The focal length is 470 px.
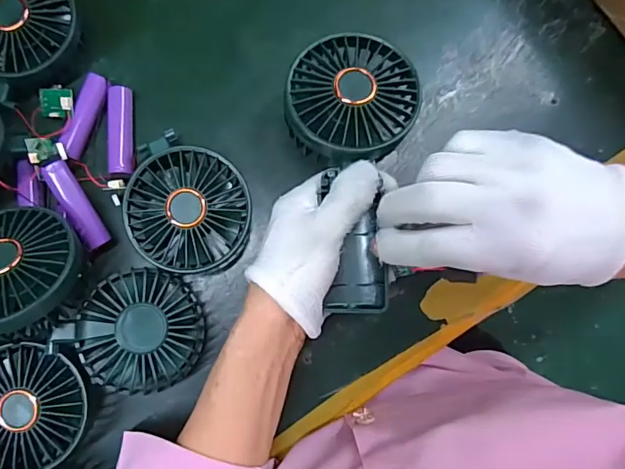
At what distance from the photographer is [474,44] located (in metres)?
0.400

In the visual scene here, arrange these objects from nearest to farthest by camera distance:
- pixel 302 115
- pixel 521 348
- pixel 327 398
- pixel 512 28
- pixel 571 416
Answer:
pixel 571 416 → pixel 302 115 → pixel 327 398 → pixel 512 28 → pixel 521 348

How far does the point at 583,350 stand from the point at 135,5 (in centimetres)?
115.2

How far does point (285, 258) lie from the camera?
11.04 inches

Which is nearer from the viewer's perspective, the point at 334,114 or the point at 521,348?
the point at 334,114

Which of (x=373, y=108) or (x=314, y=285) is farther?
(x=373, y=108)

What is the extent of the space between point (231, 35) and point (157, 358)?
258 millimetres

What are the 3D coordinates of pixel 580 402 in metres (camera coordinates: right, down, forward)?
(0.148, 0.094, 0.282)

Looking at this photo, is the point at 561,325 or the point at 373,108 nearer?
the point at 373,108

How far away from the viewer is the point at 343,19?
1.270 ft

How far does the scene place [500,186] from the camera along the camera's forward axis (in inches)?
9.85

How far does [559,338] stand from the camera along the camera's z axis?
1.135 metres

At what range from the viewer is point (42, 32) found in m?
0.321

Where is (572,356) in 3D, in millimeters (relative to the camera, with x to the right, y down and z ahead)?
(577, 278, 1139)

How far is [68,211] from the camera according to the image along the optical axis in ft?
1.028

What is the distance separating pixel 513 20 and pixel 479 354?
27.3cm

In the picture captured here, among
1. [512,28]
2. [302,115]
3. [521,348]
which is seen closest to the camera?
[302,115]

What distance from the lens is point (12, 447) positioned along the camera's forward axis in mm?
279

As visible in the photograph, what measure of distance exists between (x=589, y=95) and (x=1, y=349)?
480 mm

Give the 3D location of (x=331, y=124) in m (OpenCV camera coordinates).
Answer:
(0.010, -0.070, 0.308)

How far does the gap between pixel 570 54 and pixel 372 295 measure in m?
0.260

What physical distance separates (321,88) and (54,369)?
0.258 metres

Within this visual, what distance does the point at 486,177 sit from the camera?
0.255 metres
